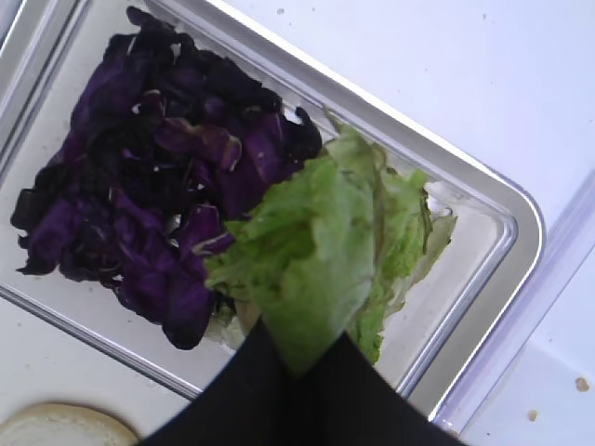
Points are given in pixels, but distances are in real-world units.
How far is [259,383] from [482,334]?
0.176 m

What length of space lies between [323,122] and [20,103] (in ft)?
0.463

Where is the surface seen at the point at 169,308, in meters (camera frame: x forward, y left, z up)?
(0.217, 0.062, -0.048)

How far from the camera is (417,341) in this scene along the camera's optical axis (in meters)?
0.240

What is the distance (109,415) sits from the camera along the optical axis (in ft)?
0.800

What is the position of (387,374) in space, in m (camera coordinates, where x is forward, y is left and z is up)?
(0.243, -0.046, -0.089)

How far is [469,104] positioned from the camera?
222 millimetres

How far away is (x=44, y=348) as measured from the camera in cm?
24.0

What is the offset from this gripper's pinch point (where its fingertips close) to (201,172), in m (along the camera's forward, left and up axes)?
(0.083, 0.044, 0.049)

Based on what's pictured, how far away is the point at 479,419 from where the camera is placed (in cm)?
24.8

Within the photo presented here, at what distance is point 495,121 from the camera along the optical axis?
0.224 m

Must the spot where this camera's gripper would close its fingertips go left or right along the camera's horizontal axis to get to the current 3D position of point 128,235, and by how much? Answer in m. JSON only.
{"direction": "left", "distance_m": 0.075}

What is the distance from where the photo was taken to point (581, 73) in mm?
221

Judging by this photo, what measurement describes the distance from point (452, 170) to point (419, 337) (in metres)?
0.090

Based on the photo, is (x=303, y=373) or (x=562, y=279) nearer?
(x=303, y=373)

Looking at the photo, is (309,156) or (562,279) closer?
(309,156)

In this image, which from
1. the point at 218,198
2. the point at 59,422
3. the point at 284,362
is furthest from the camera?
the point at 59,422

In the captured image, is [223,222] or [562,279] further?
[562,279]

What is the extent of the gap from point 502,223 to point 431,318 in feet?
0.198

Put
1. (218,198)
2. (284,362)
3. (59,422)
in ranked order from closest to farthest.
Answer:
(284,362)
(218,198)
(59,422)

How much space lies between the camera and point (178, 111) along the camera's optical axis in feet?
0.641

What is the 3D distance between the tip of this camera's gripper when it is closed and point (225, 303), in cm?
11.1

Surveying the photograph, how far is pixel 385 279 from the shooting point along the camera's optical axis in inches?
8.46

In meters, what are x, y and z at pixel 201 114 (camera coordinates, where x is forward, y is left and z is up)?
(0.197, 0.043, 0.041)

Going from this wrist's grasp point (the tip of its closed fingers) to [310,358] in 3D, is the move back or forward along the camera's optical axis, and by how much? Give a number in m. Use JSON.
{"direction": "back", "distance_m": 0.029}

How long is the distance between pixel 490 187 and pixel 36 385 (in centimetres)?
25.3

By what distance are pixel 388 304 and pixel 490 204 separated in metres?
0.072
